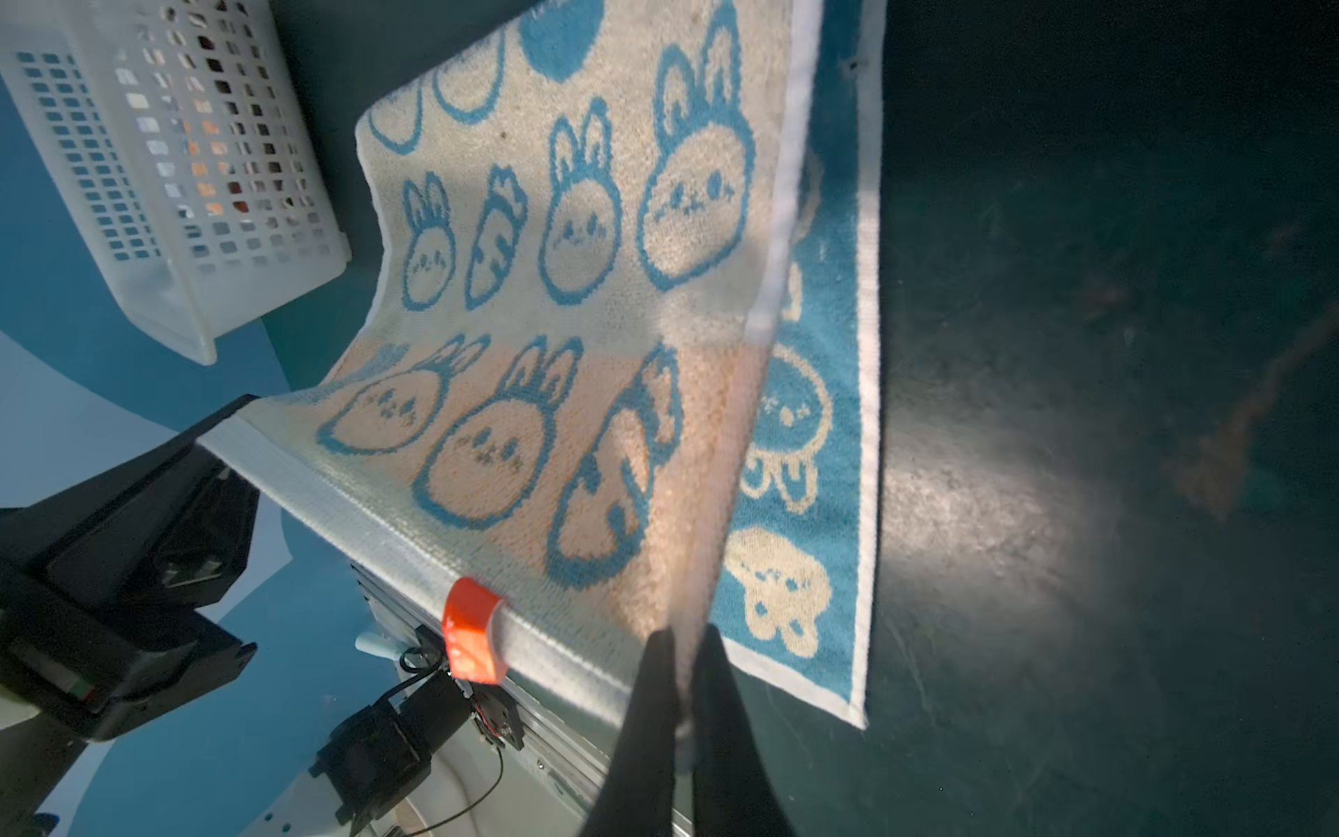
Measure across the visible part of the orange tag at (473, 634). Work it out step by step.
Physical size ≈ 2.6 cm
Endpoints: (470, 578), (477, 682)
Size in the image = √((477 − 470)² + (682 − 578)²) = 104 px
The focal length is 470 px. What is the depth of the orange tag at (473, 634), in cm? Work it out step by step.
Depth = focal length × physical size / size in the image = 470 × 2.6 / 104 = 11.8 cm
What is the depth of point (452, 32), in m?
0.21
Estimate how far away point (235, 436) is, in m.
0.18
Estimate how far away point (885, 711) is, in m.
0.20
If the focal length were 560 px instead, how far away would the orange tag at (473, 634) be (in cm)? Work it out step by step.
Depth = focal length × physical size / size in the image = 560 × 2.6 / 104 = 14.0 cm
